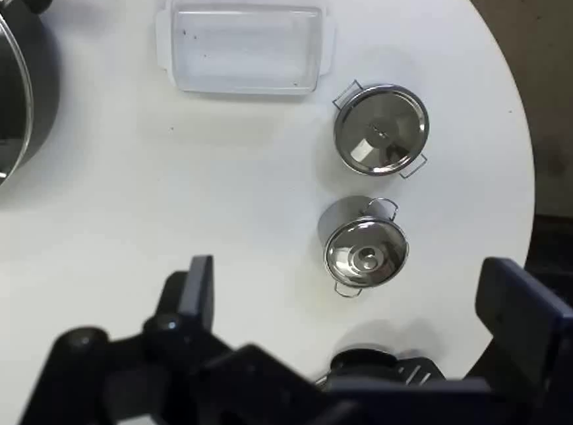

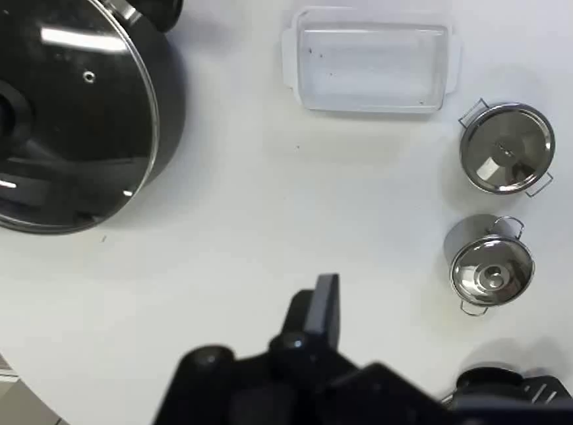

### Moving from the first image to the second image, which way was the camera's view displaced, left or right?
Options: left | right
left

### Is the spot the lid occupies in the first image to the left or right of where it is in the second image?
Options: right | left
left

